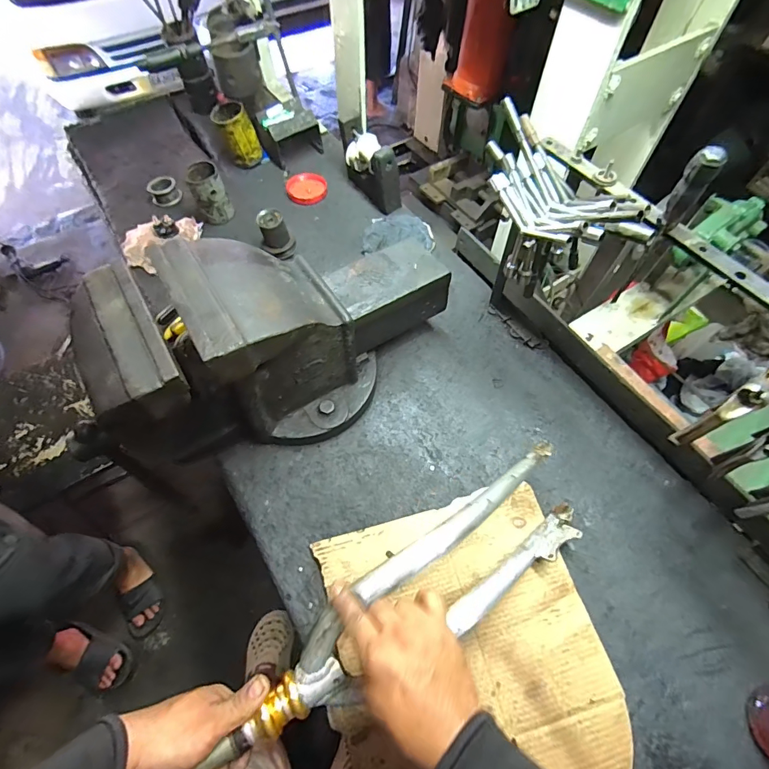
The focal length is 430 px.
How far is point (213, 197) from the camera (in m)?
0.873
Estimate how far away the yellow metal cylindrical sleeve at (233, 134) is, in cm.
98.7
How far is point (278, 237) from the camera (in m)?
0.830
